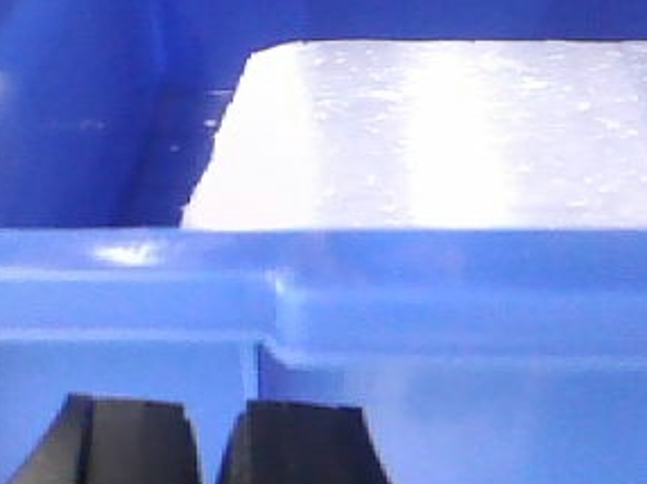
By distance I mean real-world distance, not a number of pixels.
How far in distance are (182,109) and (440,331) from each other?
46.7 centimetres

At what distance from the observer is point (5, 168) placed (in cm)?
34.4

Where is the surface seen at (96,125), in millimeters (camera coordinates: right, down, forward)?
(-100, -52, 485)

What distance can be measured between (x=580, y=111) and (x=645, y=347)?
287 mm

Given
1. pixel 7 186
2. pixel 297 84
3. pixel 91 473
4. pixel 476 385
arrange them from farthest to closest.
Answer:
1. pixel 297 84
2. pixel 7 186
3. pixel 476 385
4. pixel 91 473

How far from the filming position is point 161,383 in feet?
0.679

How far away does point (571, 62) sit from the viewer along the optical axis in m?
0.504

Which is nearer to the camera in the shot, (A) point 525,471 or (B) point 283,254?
(B) point 283,254

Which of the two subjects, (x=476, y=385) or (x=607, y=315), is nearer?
(x=607, y=315)

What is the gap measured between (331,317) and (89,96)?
12.42 inches

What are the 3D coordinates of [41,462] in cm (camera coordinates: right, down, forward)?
(-2.5, 2.0, 9.7)

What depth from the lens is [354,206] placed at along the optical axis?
0.394 meters

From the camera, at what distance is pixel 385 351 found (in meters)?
0.184

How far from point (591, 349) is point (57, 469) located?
0.110m

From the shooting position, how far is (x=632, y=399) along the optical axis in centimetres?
21.3

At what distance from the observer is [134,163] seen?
566mm

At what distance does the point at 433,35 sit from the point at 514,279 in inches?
19.06

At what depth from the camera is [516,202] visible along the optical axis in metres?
0.396

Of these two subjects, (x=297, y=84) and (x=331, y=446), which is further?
(x=297, y=84)

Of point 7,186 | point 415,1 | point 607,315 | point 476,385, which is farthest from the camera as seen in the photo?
point 415,1

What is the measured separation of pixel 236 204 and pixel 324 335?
8.46 inches

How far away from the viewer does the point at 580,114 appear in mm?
457

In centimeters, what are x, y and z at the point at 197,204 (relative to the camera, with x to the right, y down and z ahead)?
(-4.5, -1.4, 40.1)
